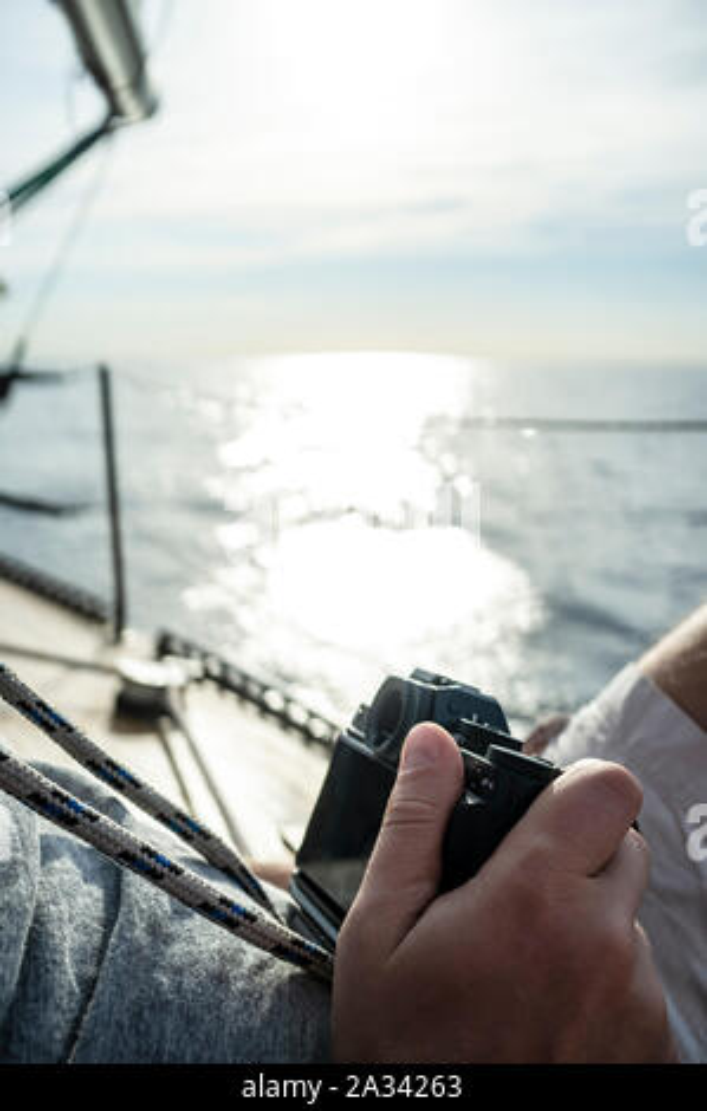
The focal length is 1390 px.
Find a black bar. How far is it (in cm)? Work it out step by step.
Location: (114, 504)
Endpoints: (105, 367), (119, 639)
Size in pixels = √((119 - 105)² + (639 - 367)²) = 272 px
Physical size ≈ 60.0 cm
Depth = focal length × physical size / size in pixels = 1390 × 60.0 / 272 = 306.6 cm
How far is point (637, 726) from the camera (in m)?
1.231
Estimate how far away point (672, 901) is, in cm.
111.2
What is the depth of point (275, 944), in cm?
86.5
